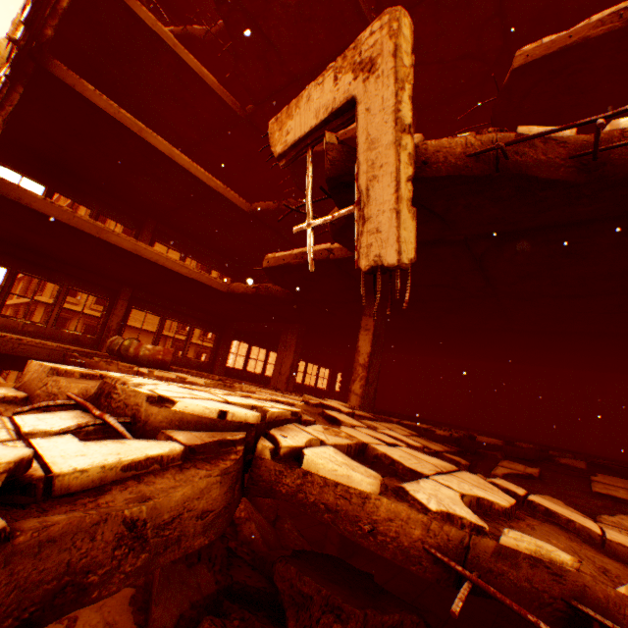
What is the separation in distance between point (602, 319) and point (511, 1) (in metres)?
6.87

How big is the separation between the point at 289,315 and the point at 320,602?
933 centimetres

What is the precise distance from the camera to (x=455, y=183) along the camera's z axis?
267 centimetres

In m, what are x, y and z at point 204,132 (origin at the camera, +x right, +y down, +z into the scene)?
(-4.15, -6.87, 11.91)

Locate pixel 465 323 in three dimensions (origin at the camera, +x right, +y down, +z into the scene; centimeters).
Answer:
(409, 25, 848)

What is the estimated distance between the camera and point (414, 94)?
8.85 metres

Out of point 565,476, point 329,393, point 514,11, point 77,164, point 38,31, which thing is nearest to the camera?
point 565,476

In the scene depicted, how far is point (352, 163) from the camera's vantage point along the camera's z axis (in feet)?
8.71

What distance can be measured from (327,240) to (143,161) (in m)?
6.39

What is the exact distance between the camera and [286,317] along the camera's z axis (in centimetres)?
1211

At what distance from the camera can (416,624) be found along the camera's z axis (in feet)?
10.5

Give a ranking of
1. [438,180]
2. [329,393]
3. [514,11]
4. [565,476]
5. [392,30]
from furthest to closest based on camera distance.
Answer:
[329,393] > [514,11] > [565,476] > [438,180] > [392,30]

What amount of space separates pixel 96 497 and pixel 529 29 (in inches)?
421

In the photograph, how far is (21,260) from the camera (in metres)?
10.1

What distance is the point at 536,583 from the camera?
6.03 ft

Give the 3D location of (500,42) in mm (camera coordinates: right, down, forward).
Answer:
(4325, -6278, 7266)

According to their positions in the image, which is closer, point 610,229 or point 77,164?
point 610,229

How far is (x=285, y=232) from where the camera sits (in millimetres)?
11859

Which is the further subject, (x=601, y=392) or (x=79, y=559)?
(x=601, y=392)

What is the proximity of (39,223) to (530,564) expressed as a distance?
33.6ft

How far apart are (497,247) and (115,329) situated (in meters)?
12.7

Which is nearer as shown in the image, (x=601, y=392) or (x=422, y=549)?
(x=422, y=549)

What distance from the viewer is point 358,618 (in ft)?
8.73
